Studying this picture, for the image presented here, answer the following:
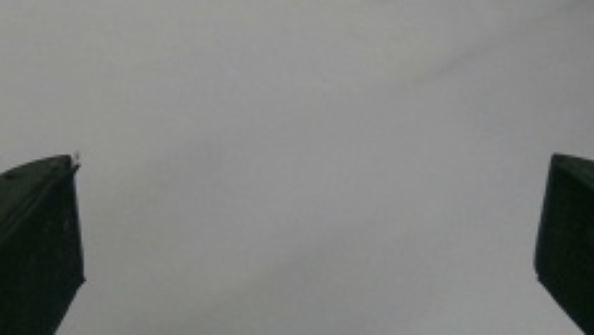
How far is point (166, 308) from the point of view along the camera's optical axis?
0.612ft

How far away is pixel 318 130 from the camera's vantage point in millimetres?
244

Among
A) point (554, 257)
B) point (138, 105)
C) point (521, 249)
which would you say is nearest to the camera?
point (554, 257)

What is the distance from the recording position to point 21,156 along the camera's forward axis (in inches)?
8.71

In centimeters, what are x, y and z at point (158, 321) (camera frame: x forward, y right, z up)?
(18.3, -4.7, -5.1)

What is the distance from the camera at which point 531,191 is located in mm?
231

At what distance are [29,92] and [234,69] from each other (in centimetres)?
9.7

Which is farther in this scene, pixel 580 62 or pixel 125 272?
pixel 580 62

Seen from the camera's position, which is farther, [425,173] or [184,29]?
[184,29]

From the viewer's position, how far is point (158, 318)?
18.4cm

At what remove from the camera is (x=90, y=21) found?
28.0 centimetres

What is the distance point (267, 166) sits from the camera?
228 mm

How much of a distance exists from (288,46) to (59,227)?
21.0 centimetres

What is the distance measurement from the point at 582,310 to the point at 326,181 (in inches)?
5.52

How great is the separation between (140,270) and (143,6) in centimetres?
16.0

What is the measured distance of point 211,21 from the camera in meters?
0.29

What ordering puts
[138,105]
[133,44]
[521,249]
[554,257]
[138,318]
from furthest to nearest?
1. [133,44]
2. [138,105]
3. [521,249]
4. [138,318]
5. [554,257]

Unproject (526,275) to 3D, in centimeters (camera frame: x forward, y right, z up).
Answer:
(20.6, 8.2, -3.9)

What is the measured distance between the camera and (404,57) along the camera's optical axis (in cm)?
27.9

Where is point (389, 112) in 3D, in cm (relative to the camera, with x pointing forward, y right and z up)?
(25.4, 4.1, 2.5)

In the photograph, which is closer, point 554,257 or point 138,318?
point 554,257

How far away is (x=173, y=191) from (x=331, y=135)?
0.07 metres

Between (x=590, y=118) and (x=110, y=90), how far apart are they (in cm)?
22.0
